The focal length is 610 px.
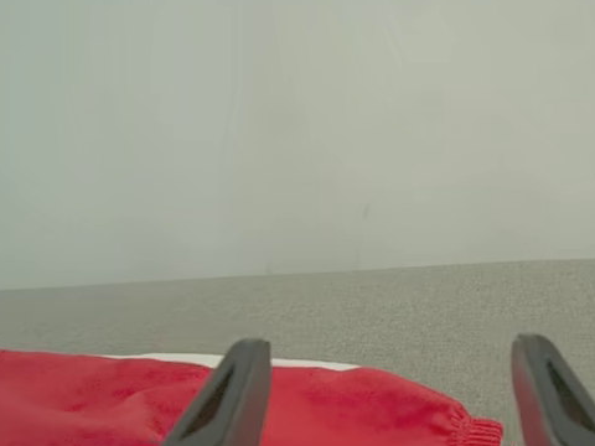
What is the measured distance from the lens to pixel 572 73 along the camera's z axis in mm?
572

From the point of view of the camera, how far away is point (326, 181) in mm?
678

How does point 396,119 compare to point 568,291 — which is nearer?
point 568,291

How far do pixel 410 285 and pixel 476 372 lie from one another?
135 millimetres

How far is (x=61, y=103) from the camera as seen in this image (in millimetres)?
743

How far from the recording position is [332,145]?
0.664 meters

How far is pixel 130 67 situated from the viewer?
70.8 cm

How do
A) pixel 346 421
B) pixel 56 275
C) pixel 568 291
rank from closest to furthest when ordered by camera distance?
1. pixel 346 421
2. pixel 568 291
3. pixel 56 275

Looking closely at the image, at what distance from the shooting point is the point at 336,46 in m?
0.635

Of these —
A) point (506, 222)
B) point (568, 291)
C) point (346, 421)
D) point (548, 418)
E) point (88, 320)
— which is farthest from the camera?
point (506, 222)

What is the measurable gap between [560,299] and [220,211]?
0.437 meters

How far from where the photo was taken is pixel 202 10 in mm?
666

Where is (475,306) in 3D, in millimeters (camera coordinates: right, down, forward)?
(116, 53, 386)

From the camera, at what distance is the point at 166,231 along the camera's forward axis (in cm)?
75.5

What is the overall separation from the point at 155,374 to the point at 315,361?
0.087 m

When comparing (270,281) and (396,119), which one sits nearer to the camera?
(270,281)

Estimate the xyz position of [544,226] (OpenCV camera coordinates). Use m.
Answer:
(0.258, -0.001, 0.617)

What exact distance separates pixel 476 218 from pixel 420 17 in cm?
20.0

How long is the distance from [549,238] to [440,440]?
1.487 feet

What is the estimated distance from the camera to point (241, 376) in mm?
100

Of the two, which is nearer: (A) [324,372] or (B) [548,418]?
(B) [548,418]

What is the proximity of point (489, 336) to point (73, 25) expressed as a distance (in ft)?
1.844

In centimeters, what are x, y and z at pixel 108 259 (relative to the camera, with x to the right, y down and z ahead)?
(-22.5, 4.8, 79.1)
